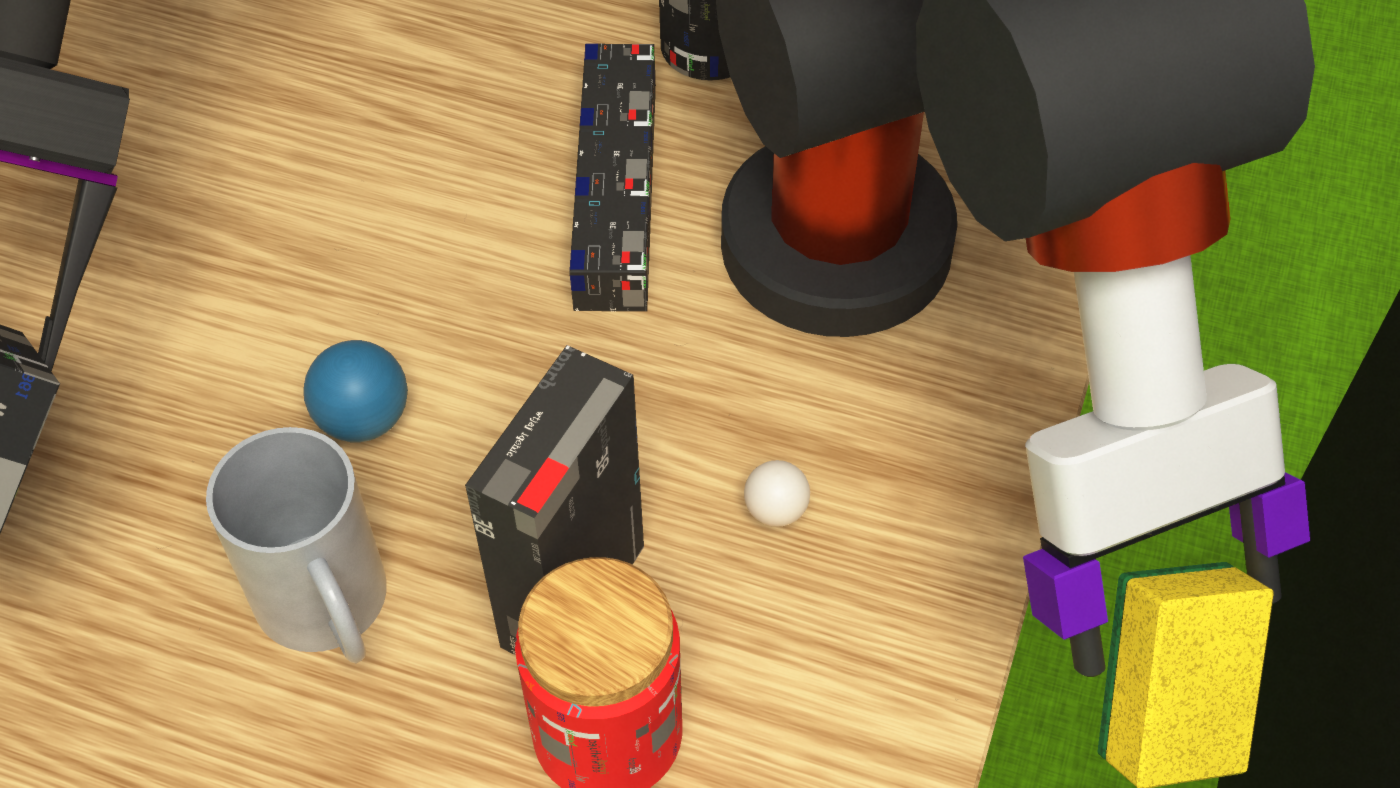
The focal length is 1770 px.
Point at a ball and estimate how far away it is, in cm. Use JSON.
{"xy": [777, 493], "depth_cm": 94.0}
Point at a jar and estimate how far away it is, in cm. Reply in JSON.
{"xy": [601, 675], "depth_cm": 78.2}
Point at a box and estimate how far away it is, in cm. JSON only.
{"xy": [558, 483], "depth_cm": 79.2}
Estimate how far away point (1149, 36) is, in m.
0.652
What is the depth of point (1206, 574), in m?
0.804
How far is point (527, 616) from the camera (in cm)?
79.9
